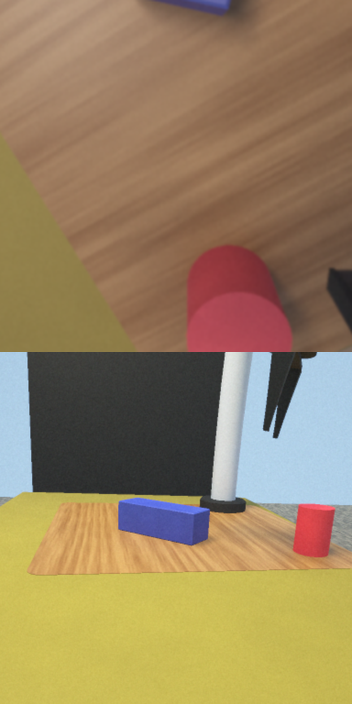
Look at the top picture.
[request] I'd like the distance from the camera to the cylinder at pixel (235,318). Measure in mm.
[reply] 235 mm
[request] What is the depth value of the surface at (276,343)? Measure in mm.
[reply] 237 mm
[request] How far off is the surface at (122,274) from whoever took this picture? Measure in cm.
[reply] 29.5 cm
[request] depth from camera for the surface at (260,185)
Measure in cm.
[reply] 28.4 cm
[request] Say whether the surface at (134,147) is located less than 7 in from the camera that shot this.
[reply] nope
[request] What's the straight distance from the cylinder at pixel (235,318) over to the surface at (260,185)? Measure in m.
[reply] 0.075 m
